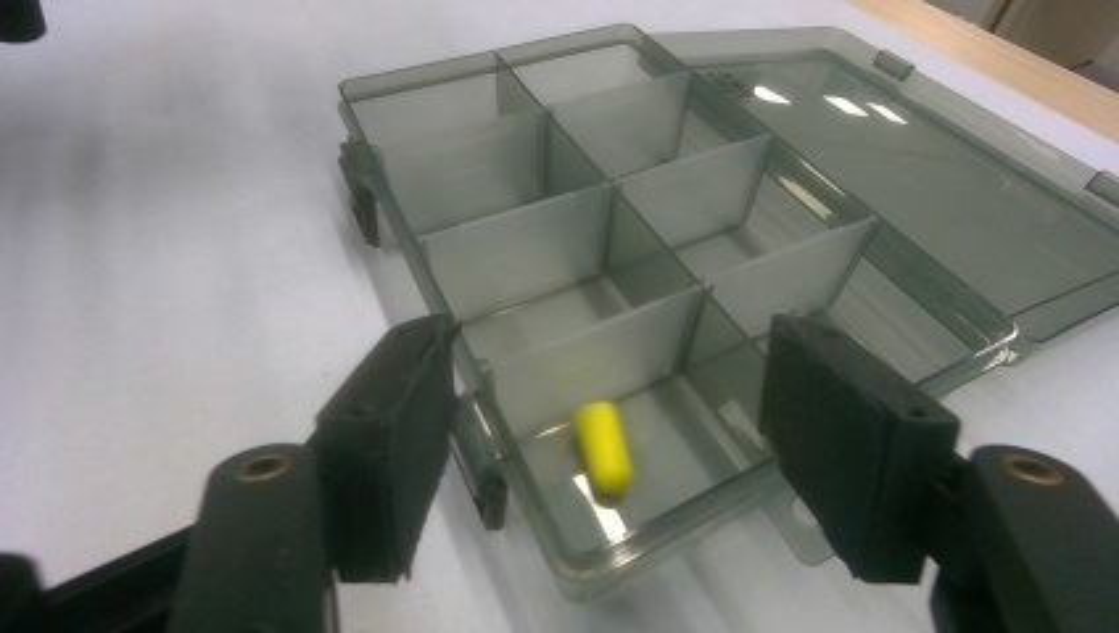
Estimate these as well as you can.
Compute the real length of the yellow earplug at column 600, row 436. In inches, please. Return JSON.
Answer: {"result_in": 1.0}
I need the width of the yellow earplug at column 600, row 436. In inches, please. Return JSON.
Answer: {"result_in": 0.5}
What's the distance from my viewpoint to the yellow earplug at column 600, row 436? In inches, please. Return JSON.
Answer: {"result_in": 6.3}
